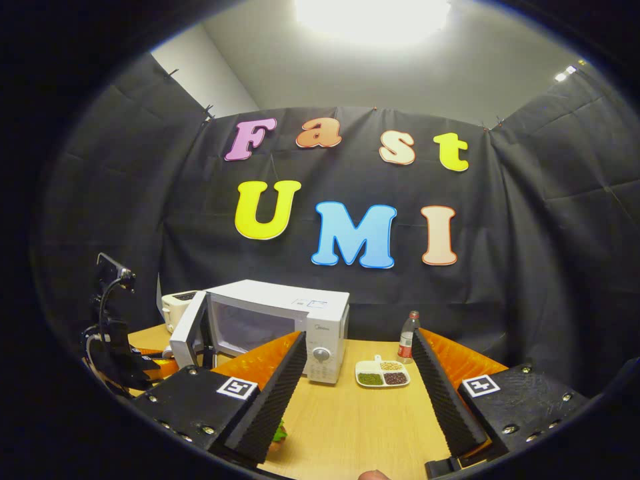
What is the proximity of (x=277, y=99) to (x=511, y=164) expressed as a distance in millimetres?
2672

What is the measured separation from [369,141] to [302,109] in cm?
49.1

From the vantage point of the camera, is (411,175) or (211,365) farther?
(411,175)

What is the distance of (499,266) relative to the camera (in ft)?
2.323

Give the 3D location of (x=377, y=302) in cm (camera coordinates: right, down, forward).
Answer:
(23.5, 29.8, 83.4)

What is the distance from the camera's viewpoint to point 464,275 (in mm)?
775

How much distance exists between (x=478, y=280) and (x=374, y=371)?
2.122 ft

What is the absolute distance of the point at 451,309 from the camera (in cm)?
76.1

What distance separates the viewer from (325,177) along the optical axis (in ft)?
3.111

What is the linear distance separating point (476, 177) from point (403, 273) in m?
0.686

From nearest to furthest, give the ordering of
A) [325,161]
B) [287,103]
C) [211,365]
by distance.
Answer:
[211,365] → [325,161] → [287,103]

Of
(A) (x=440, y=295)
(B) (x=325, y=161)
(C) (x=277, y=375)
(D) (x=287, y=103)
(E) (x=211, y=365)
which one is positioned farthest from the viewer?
(D) (x=287, y=103)

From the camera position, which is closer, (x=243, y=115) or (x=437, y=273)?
(x=437, y=273)

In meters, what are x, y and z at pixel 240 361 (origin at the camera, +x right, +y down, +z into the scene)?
(-0.050, 0.077, 0.098)

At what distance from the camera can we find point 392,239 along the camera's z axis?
0.865 m

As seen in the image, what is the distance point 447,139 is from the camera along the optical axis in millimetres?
889

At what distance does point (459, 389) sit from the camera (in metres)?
0.056

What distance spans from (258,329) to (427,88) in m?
2.643

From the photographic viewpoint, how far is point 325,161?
964mm

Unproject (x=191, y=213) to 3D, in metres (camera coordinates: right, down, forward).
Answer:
(-0.732, -0.166, 1.035)

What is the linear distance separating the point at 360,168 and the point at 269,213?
48.0 centimetres

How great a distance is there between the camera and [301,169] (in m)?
0.973

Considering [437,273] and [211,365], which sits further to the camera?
[437,273]
